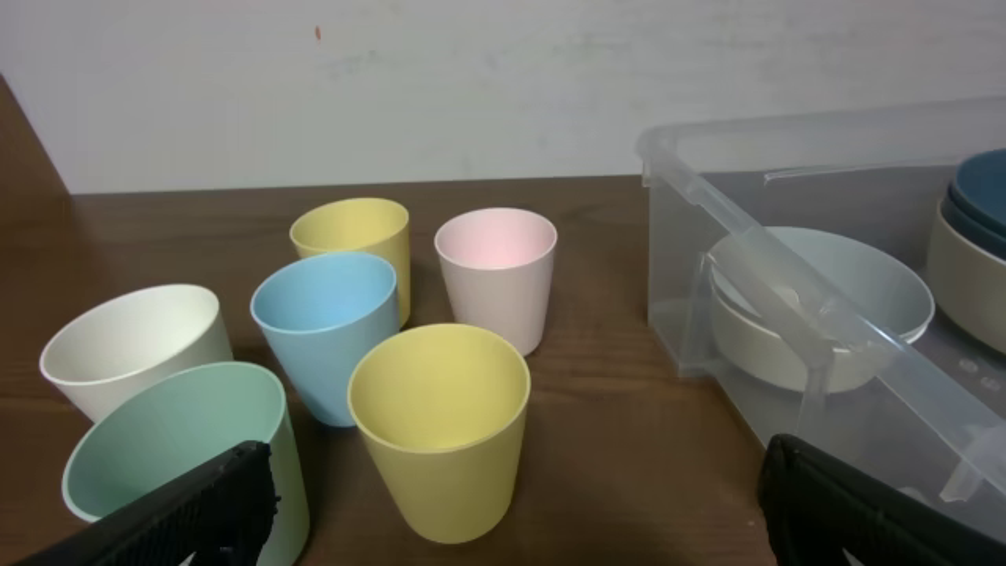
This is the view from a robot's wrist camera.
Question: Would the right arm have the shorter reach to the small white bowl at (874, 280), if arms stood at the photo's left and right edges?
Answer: yes

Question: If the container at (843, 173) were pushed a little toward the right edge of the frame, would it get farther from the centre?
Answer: yes

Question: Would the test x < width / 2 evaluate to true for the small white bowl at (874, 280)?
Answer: no

